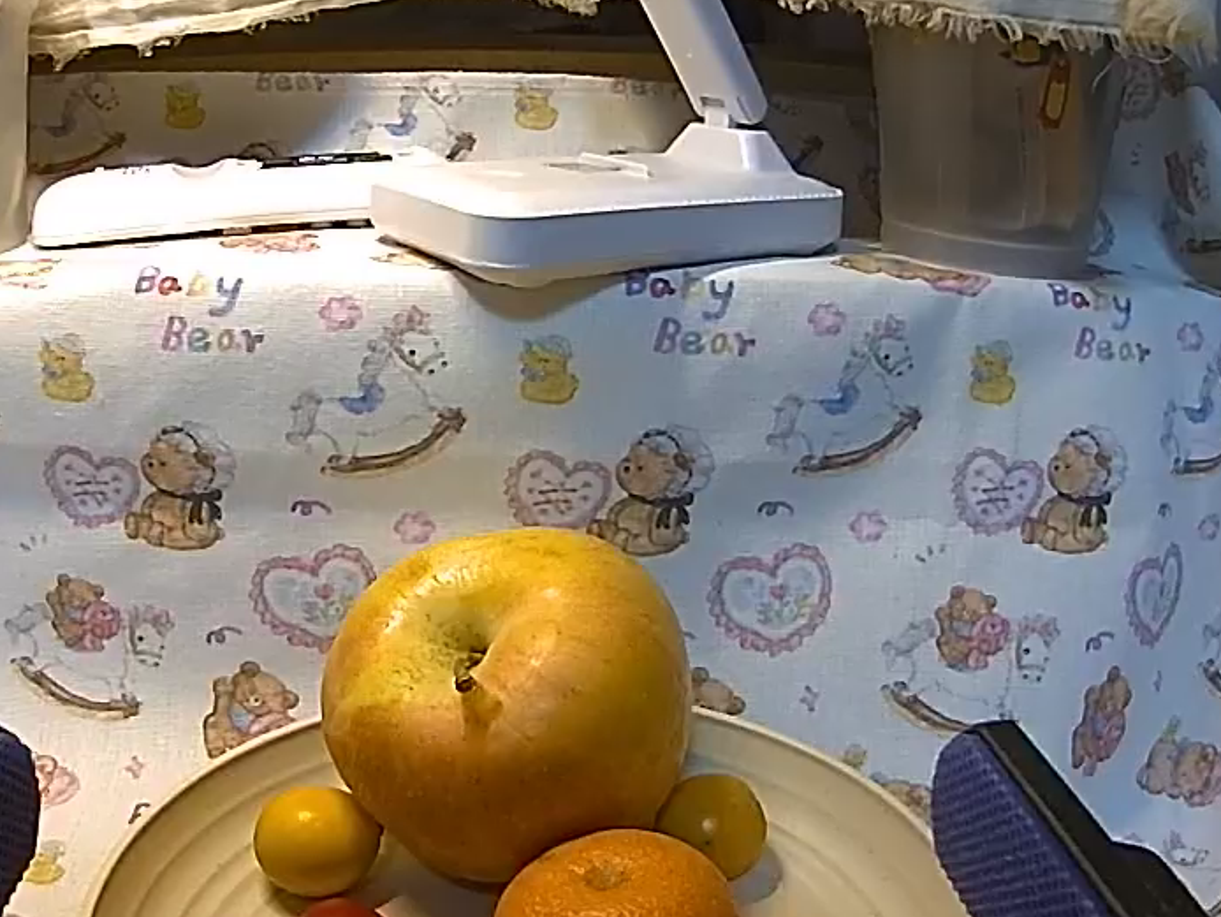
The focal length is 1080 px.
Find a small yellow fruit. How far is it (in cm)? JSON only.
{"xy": [315, 843], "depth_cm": 23.7}
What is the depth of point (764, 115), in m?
0.34
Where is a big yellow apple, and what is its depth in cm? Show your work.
Position in the image: (502, 685)
Opposite edges: (335, 763), (680, 632)
Span in pixels = √((680 − 335)² + (763 − 632)²) = 369 px
Actual span ≈ 8.2 cm
Distance from the camera = focal length × actual span ÷ span in pixels = 1080 × 8.2 ÷ 369 = 24.0 cm
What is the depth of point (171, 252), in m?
0.29
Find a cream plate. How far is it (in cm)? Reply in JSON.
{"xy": [854, 868], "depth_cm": 23.9}
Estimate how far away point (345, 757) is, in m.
0.23
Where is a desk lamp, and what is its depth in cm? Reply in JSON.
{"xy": [716, 192], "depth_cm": 29.3}
